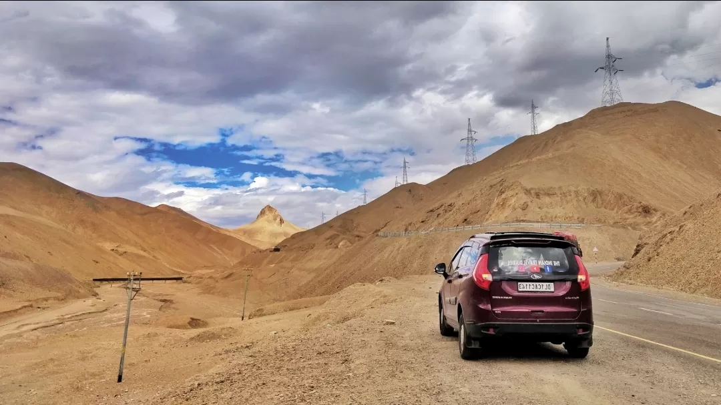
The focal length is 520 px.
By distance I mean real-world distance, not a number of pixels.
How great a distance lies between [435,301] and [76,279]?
5123 centimetres

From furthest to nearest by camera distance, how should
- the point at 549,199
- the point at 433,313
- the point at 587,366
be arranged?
1. the point at 549,199
2. the point at 433,313
3. the point at 587,366

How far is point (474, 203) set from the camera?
74312 millimetres

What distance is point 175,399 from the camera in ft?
24.4

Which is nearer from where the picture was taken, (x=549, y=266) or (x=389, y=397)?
(x=389, y=397)

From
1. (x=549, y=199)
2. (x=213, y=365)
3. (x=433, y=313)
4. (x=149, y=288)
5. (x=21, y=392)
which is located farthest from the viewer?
(x=149, y=288)

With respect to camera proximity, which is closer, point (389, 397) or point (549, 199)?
point (389, 397)

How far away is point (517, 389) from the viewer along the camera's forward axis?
666cm

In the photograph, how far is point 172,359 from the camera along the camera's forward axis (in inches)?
599

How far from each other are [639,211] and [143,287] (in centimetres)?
6891

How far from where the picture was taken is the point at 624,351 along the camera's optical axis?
30.3ft

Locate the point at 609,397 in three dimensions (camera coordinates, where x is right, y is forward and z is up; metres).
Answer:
(2.99, 6.31, -2.34)

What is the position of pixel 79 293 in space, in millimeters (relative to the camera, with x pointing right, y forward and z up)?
(-27675, 51719, -9017)

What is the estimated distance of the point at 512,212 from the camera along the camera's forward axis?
63.7m

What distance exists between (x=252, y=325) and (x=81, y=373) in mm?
7696

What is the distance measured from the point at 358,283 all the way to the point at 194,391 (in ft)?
68.0

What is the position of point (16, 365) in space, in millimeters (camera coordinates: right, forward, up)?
(-11296, 17219, -5368)

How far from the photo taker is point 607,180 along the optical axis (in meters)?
72.1

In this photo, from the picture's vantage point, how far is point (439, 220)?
77500 millimetres

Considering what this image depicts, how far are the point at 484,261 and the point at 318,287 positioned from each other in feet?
165

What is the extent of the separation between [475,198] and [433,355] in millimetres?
67945

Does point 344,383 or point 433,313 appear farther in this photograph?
point 433,313

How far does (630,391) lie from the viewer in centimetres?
656
